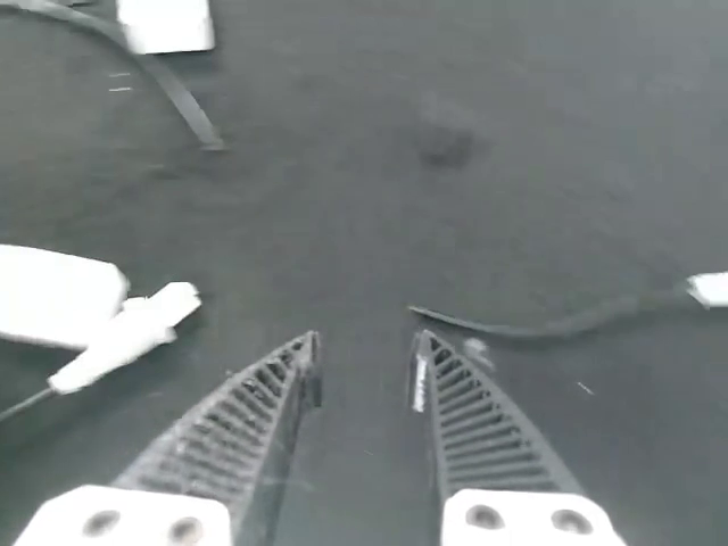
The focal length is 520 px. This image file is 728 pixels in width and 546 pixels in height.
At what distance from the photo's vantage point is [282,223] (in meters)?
0.217

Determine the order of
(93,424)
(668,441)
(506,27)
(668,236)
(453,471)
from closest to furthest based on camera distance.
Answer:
(453,471), (93,424), (668,441), (668,236), (506,27)

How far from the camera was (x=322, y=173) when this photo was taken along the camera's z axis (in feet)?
0.744

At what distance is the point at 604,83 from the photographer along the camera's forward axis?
0.870 ft

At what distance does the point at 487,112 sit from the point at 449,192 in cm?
4.9

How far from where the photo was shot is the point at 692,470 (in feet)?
0.676

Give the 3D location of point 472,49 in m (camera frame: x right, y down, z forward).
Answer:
(0.057, -0.109, 0.260)

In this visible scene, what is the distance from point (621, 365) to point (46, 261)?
0.234 m

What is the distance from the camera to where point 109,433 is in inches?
7.21

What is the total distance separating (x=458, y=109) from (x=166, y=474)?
21.2 cm

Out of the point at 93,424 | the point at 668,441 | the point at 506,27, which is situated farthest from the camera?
the point at 506,27

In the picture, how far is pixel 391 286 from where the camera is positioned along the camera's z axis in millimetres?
214

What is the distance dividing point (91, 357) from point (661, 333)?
0.758ft

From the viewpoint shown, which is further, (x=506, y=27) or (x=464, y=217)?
(x=506, y=27)

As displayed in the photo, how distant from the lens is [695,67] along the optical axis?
0.277 meters

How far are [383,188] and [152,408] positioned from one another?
0.128m

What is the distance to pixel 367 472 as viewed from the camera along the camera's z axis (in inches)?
7.49

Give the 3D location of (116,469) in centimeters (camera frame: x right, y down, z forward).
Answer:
(-8.4, 7.0, 18.0)

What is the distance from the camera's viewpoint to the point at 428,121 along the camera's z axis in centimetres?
24.3

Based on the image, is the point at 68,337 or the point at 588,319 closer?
the point at 68,337

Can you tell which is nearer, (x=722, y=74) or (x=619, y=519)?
(x=619, y=519)

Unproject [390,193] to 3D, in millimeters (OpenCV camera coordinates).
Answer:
(15, -32, 228)

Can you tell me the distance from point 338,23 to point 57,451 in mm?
219
